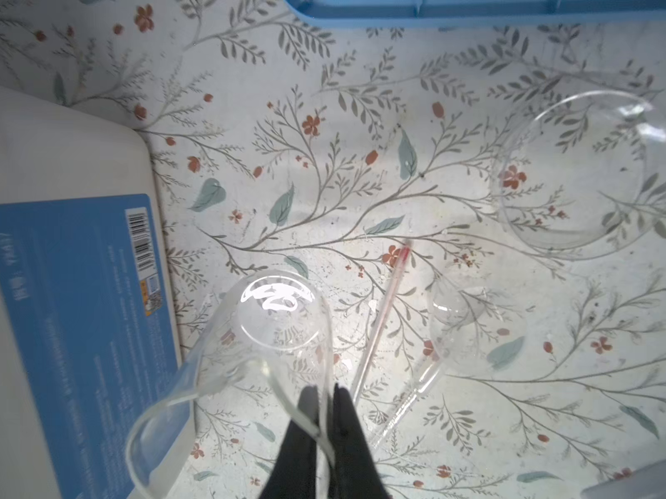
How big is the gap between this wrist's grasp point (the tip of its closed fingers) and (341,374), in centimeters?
14.7

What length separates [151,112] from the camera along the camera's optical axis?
0.21 metres

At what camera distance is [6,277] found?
0.12 m

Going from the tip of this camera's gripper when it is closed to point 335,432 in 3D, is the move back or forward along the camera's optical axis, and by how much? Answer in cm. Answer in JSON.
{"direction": "back", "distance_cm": 2.2}

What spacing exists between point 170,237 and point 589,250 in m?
0.31

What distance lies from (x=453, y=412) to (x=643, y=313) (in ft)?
0.46

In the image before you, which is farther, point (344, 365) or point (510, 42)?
point (344, 365)

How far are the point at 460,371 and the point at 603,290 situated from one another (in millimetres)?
107

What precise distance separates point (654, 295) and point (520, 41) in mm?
176

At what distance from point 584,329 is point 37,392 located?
322 millimetres

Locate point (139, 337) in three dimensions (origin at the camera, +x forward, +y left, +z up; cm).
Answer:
(19.6, 13.8, -5.9)

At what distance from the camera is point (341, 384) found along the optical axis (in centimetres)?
23.6

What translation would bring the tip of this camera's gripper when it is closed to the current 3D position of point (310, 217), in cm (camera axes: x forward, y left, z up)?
(11.5, 1.4, 7.1)

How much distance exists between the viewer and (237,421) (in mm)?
260

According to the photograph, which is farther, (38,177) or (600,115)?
(600,115)

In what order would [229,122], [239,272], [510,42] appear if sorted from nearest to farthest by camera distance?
[510,42], [229,122], [239,272]

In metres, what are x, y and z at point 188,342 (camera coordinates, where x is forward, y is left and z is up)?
(0.251, 0.131, -0.078)

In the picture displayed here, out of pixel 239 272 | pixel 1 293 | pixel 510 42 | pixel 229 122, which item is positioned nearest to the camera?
pixel 1 293

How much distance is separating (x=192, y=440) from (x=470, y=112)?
1.136ft

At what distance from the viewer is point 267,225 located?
0.22 meters

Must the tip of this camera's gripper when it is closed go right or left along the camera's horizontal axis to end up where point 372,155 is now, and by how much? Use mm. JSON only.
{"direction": "right", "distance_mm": 31}

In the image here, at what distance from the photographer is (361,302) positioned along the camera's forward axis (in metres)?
0.22

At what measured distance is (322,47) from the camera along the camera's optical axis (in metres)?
0.18

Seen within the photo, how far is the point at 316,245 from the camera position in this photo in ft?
0.70

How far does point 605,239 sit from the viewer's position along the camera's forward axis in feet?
0.61

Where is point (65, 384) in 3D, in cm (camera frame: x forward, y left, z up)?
(14.3, 13.9, -6.6)

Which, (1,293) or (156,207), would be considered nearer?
(1,293)
